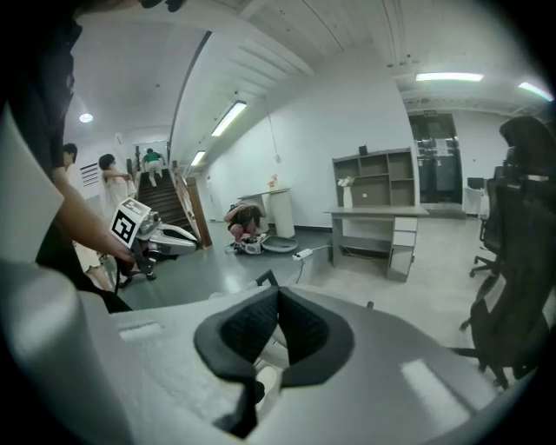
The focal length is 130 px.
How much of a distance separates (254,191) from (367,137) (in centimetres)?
238.0

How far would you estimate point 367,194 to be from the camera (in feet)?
4.679

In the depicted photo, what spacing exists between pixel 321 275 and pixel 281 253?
551mm

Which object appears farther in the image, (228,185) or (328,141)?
(228,185)

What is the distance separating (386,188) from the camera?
1.248 metres

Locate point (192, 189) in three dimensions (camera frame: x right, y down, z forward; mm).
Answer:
(-1605, -603, 2122)

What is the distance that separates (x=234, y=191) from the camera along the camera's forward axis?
139.61 inches

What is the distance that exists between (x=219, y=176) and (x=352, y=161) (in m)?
3.973

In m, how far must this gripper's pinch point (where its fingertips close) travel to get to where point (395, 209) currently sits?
1.509

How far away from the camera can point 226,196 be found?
3.993m

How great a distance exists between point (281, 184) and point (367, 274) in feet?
6.314

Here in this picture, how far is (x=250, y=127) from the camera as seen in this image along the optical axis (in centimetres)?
247.3

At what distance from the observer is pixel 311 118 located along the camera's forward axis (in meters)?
1.604

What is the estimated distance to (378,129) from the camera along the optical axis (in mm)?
1108

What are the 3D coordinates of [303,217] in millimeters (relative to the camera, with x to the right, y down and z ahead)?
(415, -67, 2214)

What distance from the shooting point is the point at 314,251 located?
1.483 meters

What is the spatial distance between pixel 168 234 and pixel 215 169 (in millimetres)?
4660

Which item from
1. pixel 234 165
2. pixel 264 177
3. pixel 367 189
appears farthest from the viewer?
pixel 234 165

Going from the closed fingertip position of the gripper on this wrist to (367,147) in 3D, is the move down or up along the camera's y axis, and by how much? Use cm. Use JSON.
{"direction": "up", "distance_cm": 94.0}

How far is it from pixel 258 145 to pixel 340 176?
181.3cm

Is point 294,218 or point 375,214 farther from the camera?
point 294,218

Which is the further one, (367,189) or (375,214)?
(367,189)

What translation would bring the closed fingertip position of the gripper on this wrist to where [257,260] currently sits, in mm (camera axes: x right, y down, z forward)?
(-258, 418, 1436)

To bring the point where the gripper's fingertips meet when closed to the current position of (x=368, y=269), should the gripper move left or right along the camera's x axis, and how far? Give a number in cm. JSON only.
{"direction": "right", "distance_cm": 108.6}

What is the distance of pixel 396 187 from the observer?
1148 mm

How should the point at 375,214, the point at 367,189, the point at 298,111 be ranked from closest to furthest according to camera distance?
the point at 375,214
the point at 367,189
the point at 298,111

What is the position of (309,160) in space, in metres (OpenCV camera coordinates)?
(0.457, -0.925, 1.840)
